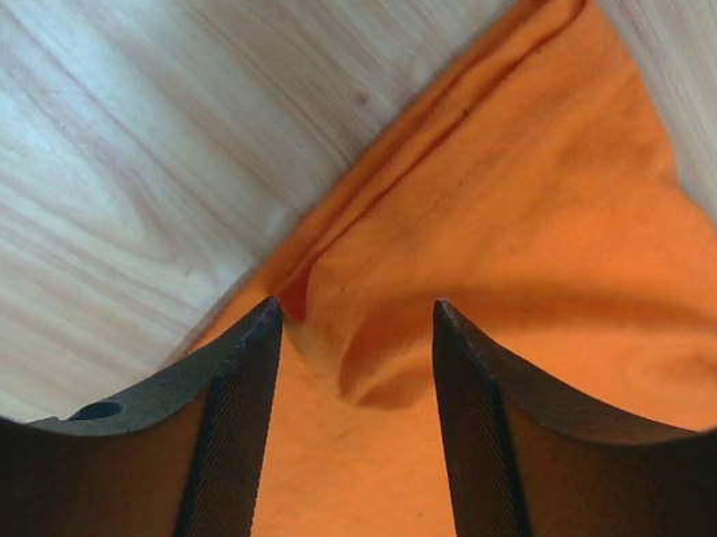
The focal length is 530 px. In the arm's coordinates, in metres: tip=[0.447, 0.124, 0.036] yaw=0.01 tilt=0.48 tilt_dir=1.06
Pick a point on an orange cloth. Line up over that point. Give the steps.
Orange cloth: pixel (520, 199)
Spot straight below the gripper: (341, 287)
Error right in the image ≈ 0.057 m
Error up in the image ≈ 0.024 m
Image right, in the arm's axes = (cos(yaw), sin(yaw)) = (cos(0.01), sin(0.01)) = (1.000, 0.010)
Image up, in the arm's axes = (-sin(yaw), cos(yaw)) = (-0.010, 1.000)
Move = error right × image right + error up × image up = 0.057 × (1.000, 0.010) + 0.024 × (-0.010, 1.000) = (0.057, 0.025) m
New position = tip + move = (0.447, 0.124) + (0.057, 0.025) = (0.504, 0.149) m
Distance to move = √(0.057² + 0.025²) = 0.062 m
Lined up already (within 0.02 m)? 0.062 ≥ 0.02, so no
